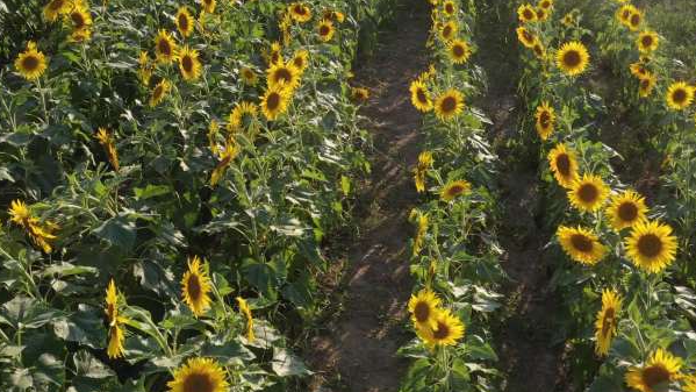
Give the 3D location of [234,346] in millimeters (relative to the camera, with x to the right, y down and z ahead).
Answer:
(-492, 648, 2813)

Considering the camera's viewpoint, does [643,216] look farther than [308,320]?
No

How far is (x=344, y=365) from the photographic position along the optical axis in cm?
412

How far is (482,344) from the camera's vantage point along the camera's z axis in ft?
10.7

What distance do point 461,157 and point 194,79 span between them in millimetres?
2131

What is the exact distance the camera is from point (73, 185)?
3619 millimetres

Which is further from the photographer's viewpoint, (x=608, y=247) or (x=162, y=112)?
(x=162, y=112)

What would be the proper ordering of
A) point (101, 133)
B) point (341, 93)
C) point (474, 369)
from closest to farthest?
point (474, 369) < point (101, 133) < point (341, 93)

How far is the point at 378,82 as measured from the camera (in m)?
7.94

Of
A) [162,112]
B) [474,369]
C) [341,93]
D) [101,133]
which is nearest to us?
[474,369]

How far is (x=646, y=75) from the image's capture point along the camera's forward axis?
5.73 meters

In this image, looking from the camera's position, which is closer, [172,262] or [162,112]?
[172,262]

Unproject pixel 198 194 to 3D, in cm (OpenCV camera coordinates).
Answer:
(-103, -1, 449)

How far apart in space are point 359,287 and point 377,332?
18.3 inches

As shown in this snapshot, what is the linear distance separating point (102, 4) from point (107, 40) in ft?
2.02

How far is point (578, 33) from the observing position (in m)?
7.02

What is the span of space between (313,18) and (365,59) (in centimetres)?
154

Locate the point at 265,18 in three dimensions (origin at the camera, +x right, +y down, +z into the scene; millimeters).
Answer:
(-915, -1972, 7238)

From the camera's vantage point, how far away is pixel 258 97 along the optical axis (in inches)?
203

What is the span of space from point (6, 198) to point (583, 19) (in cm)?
707

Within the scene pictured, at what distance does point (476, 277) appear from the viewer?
13.0ft

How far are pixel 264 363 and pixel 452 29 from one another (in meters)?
3.98

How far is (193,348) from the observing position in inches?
111
